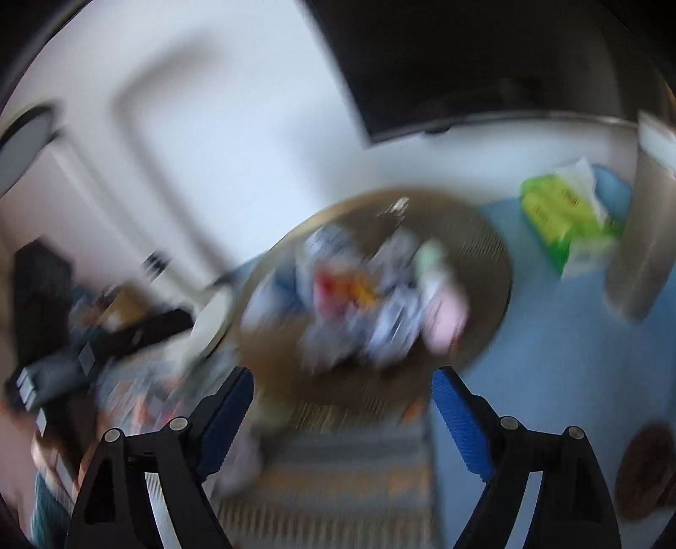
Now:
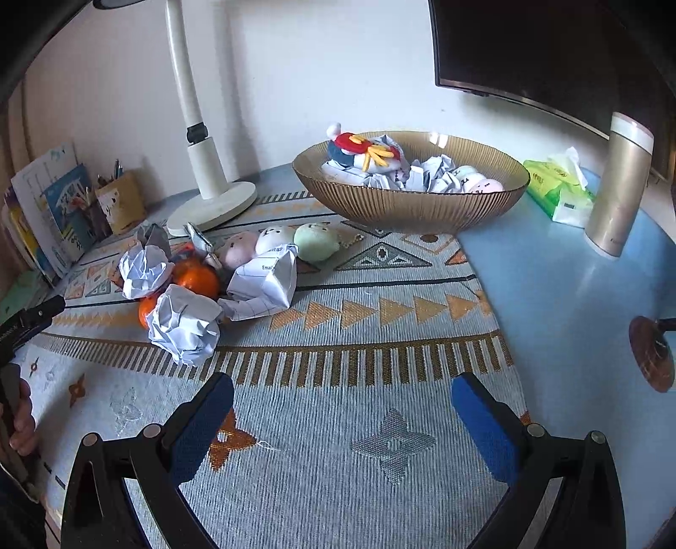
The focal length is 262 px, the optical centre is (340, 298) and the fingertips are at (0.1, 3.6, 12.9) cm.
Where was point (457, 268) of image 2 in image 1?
[408, 430]
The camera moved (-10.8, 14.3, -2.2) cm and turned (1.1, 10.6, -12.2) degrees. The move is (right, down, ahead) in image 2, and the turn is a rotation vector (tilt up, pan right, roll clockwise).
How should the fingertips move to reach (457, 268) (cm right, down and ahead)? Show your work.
Same point in image 1: (408, 430)
Lens distortion: too large to triangulate
Depth by eye ≈ 21.5 cm
Right of the camera ≈ 10.4 cm
Down from the camera ≈ -2.6 cm
From the fingertips = (right, down, depth) − fingertips = (10.4, -2.6, 21.5) − (0.1, 3.6, 12.9) = (10.3, -6.2, 8.6) cm
Between the fingers? no
